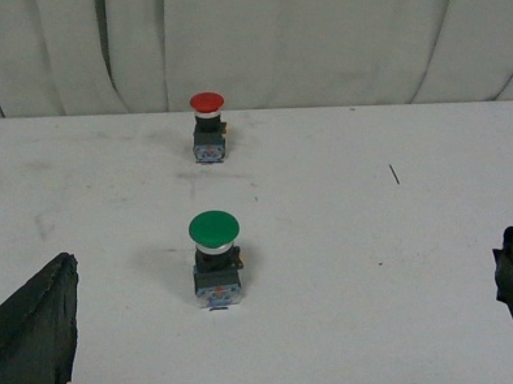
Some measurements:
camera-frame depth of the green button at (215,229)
Roughly 38.5 centimeters.
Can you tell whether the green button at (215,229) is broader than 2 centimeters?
Yes.
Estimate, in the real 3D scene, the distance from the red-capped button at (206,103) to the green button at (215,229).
About 21.3 centimeters apart.
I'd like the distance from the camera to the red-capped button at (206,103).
Depth: 56.9 centimeters.
